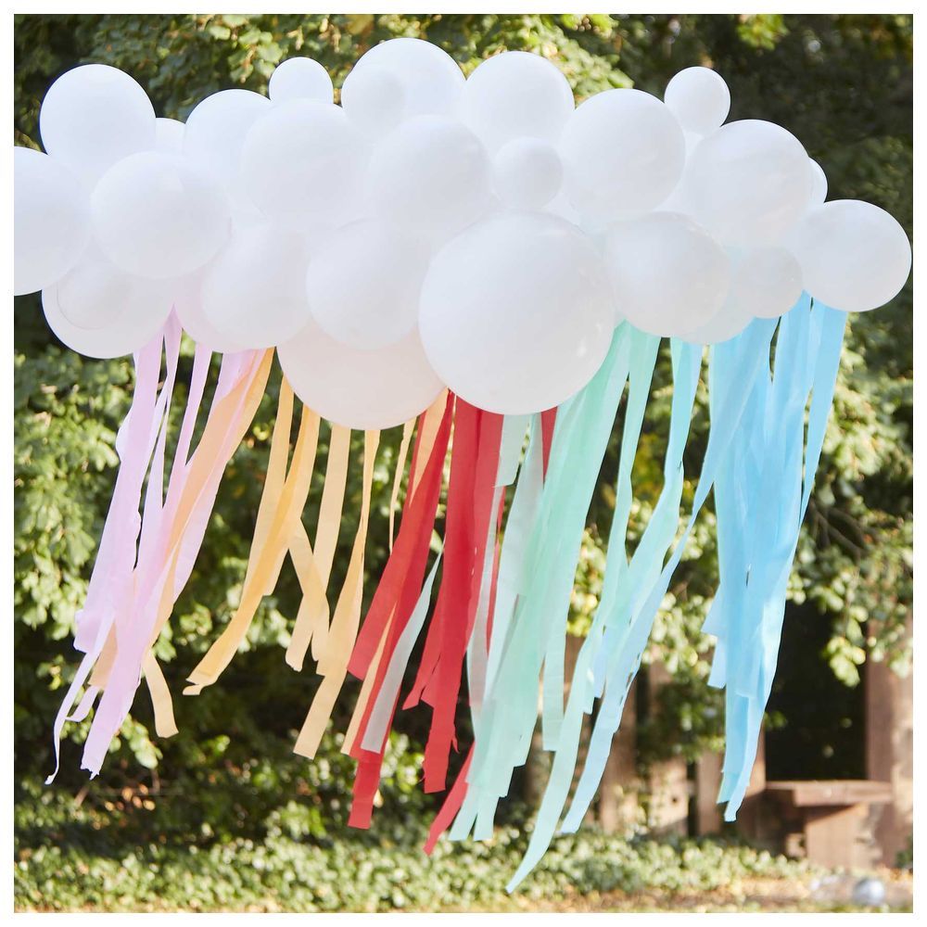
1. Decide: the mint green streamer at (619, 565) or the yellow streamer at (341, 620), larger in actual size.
the mint green streamer
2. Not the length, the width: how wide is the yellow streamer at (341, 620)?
0.2 ft
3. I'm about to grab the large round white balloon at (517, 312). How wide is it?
1.2 ft
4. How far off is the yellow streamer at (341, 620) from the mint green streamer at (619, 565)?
2.0 ft
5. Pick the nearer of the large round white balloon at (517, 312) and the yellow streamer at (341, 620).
the large round white balloon
